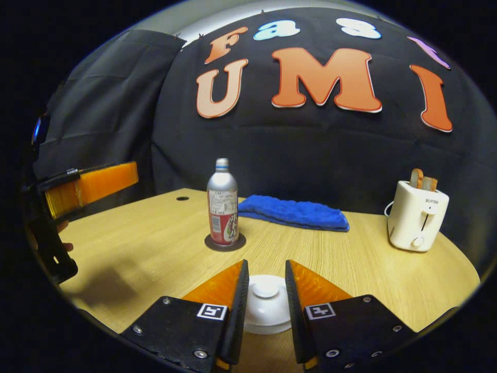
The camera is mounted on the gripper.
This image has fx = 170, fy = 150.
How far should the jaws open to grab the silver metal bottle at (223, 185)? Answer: Approximately 6 centimetres.
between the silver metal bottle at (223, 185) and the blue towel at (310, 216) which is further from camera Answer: The blue towel is farther.
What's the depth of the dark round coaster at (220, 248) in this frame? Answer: Depth: 33 centimetres.
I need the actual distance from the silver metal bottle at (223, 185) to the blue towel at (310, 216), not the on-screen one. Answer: Just about 29 centimetres.
